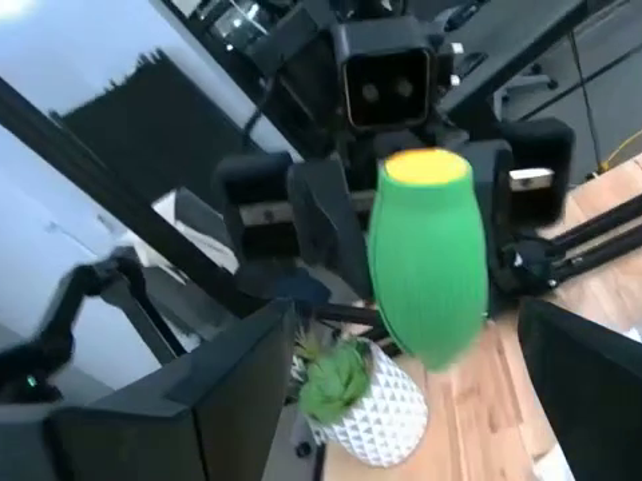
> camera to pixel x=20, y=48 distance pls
115.0 inches
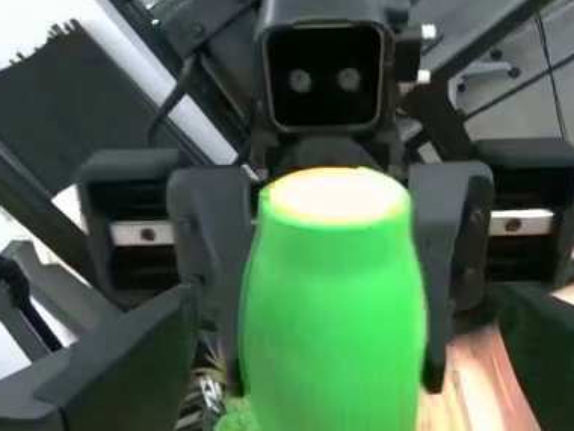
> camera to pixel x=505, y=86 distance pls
117.3 inches
